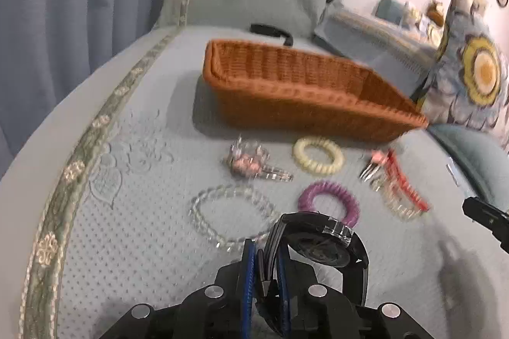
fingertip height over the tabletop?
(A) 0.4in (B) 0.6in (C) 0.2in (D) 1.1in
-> D
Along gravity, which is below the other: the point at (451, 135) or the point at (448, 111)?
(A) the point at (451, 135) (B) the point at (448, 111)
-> A
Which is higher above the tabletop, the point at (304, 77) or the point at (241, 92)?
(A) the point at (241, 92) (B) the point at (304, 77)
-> A
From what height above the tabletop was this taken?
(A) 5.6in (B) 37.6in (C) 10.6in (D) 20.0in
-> A
